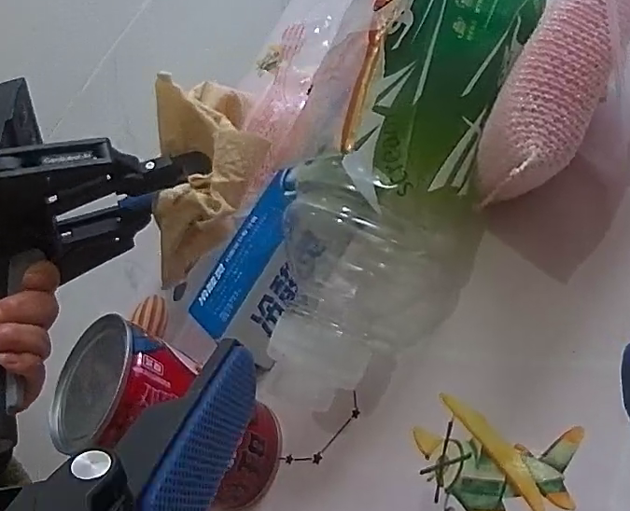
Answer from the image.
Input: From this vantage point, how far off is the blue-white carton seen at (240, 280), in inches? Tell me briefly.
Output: The blue-white carton seen at (240, 280) sits 11.9 inches from the camera.
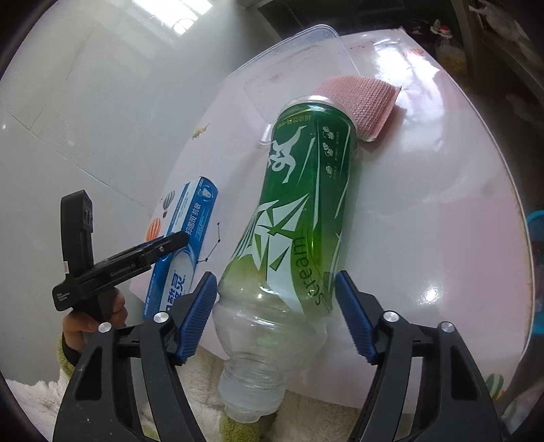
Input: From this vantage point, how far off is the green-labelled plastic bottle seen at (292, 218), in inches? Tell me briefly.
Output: The green-labelled plastic bottle seen at (292, 218) sits 5.0 inches from the camera.
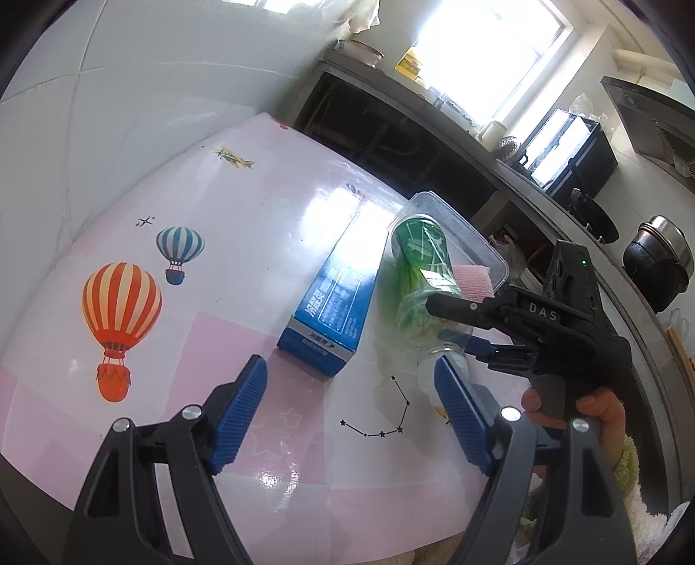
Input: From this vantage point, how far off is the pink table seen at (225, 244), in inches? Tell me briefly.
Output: The pink table seen at (225, 244) sits 8.3 inches from the camera.
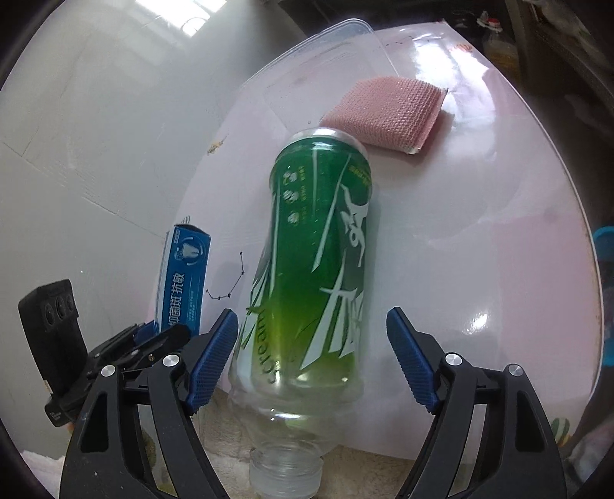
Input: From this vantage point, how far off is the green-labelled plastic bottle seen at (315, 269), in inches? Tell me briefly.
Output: The green-labelled plastic bottle seen at (315, 269) sits 5.0 inches from the camera.
